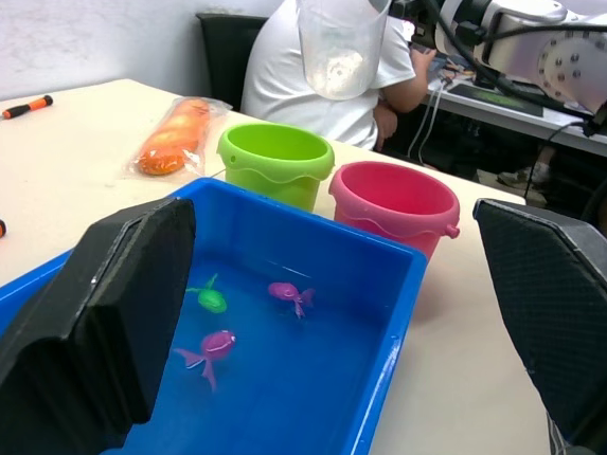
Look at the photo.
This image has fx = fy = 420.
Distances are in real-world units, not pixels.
distance pixel (409, 312) and pixel (355, 213) -> ~11.2 cm.
Which object, the white shirt located at (277, 72) or pixel (293, 234), has more distance to the camera? -> The white shirt located at (277, 72).
How much distance lies between the white shirt located at (277, 72) and pixel (386, 124), point to point? -> ~29.1 cm.
Tell me which of pixel (560, 415) and pixel (409, 312) sits nearer to the lens. -> Pixel (560, 415).
What distance is pixel (162, 443) from the camera at? -> ~22.5 cm.
From where the camera sits, does pixel (386, 124) lie nearer than pixel (323, 418)? -> No.
For this image, is pixel (355, 213) less than 17 cm away from the camera? -> No.
